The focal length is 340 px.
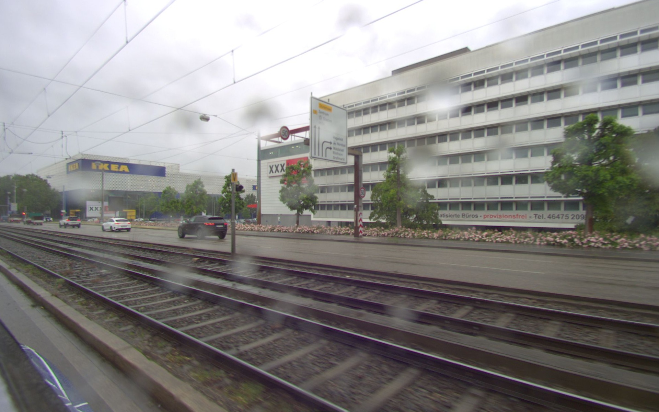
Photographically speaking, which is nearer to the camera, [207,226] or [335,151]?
[335,151]

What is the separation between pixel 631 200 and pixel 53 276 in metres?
33.8

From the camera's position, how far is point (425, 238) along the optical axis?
22.2m

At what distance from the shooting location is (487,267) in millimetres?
10576

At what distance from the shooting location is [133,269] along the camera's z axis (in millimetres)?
10900

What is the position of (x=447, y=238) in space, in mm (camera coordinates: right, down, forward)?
(7653, 2051, 21254)

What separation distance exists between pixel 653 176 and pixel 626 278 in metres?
21.7

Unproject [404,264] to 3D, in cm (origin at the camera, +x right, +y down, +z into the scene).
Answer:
(267, 191, 1140)

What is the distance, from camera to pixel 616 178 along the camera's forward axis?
16358 mm

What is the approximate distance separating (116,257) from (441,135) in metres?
48.3

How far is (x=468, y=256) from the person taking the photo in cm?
1390

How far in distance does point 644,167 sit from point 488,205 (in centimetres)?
2427

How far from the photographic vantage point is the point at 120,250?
58.4 feet

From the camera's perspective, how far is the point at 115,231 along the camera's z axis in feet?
116

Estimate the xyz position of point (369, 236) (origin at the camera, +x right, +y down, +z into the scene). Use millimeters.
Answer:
(3356, 2285, 25464)

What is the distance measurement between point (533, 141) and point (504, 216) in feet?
33.3

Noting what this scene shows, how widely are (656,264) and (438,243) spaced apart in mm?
10976

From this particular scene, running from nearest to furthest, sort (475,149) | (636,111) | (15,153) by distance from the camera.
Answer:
(15,153) → (636,111) → (475,149)

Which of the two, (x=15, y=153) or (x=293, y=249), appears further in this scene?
(x=15, y=153)

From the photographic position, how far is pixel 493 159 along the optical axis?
4778 centimetres

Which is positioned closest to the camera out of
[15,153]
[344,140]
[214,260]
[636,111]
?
[214,260]

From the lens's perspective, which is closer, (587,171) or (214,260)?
(214,260)

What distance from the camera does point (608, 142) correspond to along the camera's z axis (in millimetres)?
16392
